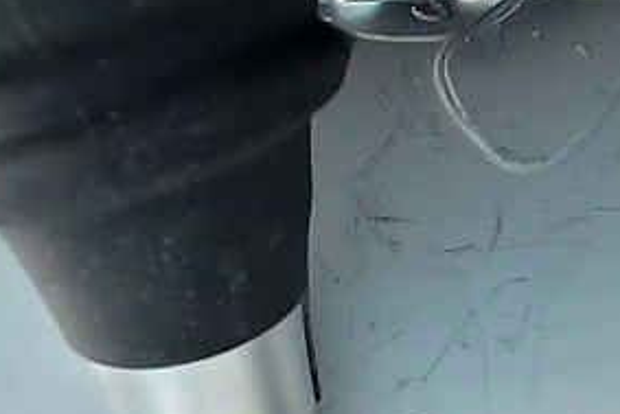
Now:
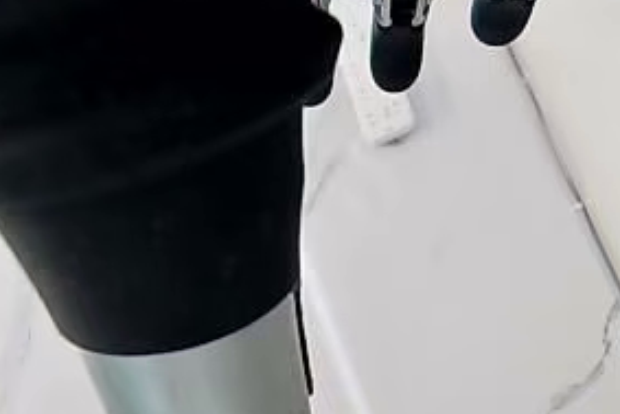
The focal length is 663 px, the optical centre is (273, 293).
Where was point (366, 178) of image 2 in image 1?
hidden
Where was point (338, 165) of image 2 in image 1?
hidden
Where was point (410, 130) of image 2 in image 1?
hidden
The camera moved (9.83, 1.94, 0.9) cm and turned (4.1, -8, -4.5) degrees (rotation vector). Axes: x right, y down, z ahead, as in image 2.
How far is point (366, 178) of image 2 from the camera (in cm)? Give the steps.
Same point in image 1: hidden, so can't triangulate
Estimated depth ≈ 89.1 cm
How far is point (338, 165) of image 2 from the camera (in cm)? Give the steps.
Same point in image 1: hidden, so can't triangulate
Estimated depth ≈ 91.0 cm
